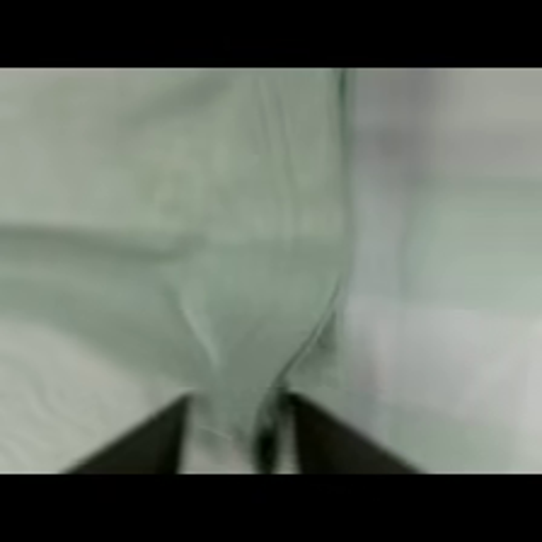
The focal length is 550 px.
nearest pick (pixel (x=352, y=368), pixel (x=523, y=274)): Pixel (x=523, y=274)
